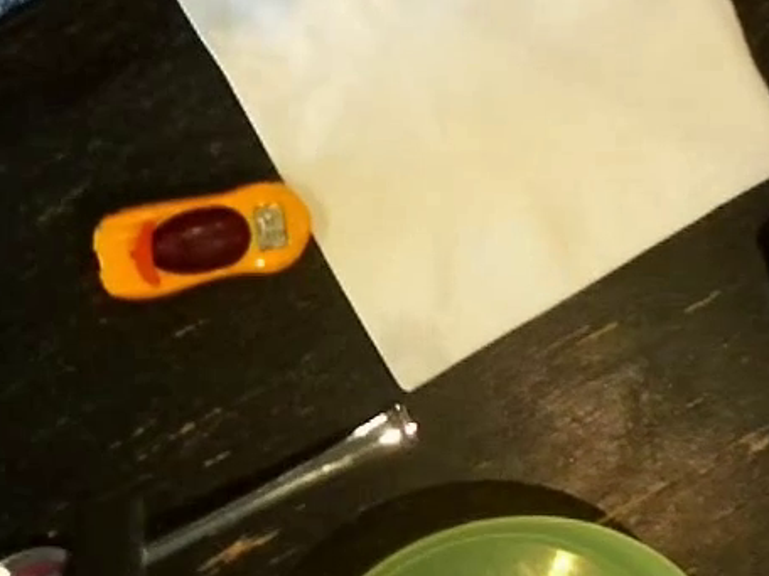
- length (the small orange handheld gadget): 0.07 meters
- the small orange handheld gadget at (174, 243) / the paper at (466, 24) distance: 0.12 meters
- breadth of the small orange handheld gadget: 0.03 meters
